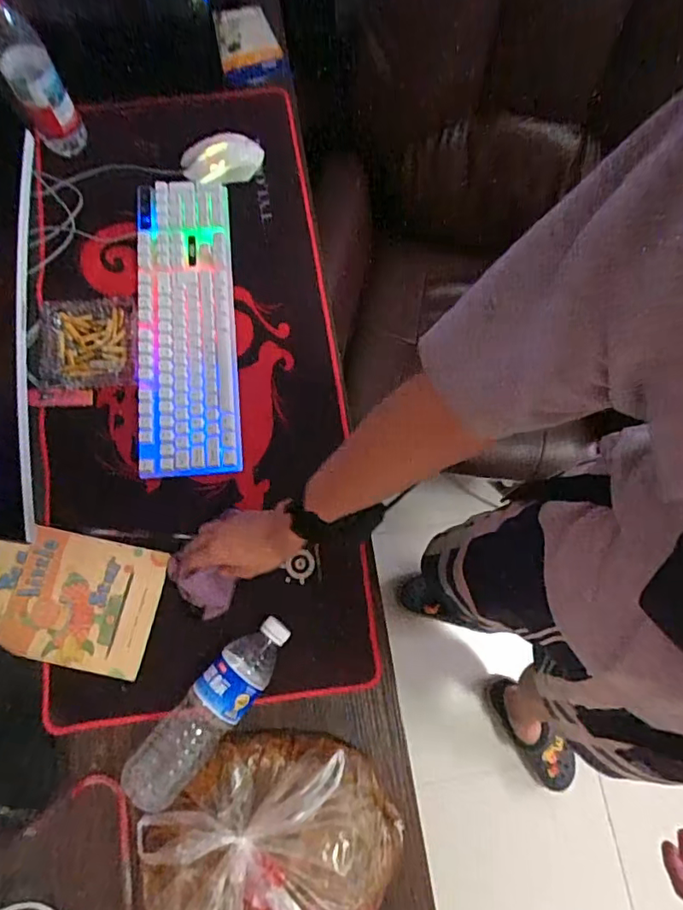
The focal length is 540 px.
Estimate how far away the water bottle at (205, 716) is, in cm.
60.0
